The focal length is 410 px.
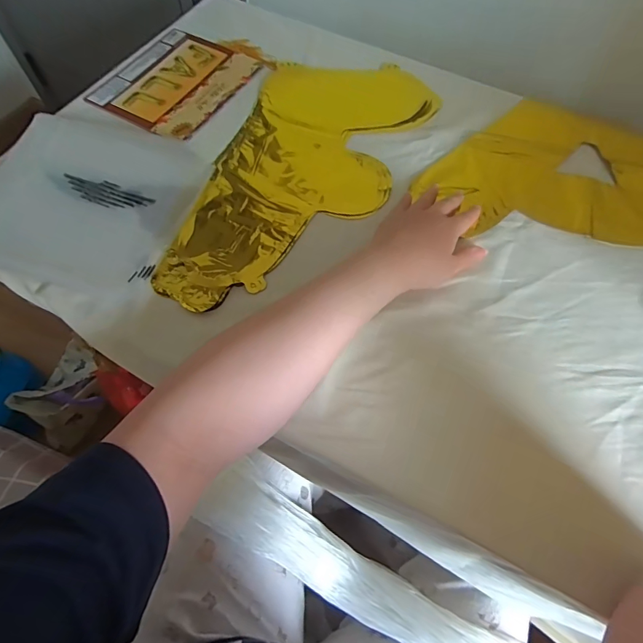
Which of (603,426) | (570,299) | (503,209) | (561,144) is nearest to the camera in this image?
(603,426)

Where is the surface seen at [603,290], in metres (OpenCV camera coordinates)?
(0.298, -0.033, 0.432)

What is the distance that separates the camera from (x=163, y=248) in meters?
0.44

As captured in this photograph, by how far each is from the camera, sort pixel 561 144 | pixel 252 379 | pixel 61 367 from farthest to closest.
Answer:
pixel 61 367, pixel 561 144, pixel 252 379

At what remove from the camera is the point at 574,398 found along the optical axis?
38.4 cm

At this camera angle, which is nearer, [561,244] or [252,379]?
[252,379]

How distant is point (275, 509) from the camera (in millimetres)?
516

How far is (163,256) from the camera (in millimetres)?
437

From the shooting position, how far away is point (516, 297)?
1.415 feet

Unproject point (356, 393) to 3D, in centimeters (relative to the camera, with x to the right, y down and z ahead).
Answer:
(3.3, 6.6, 37.8)

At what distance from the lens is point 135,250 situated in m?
0.43

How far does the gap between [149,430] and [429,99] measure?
546 mm

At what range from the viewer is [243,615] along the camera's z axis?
18.38 inches

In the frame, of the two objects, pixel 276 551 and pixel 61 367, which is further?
pixel 61 367

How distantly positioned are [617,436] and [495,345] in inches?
5.11

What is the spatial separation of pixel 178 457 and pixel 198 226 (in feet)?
0.84

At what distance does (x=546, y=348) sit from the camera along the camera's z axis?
15.91 inches

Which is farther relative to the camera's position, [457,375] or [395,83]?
[395,83]

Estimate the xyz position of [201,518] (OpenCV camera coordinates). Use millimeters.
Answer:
(-149, 244, 508)

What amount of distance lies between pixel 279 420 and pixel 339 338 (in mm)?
87

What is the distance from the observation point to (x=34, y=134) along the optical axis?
20.33 inches

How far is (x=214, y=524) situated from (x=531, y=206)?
544mm

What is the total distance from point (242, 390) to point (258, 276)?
152mm
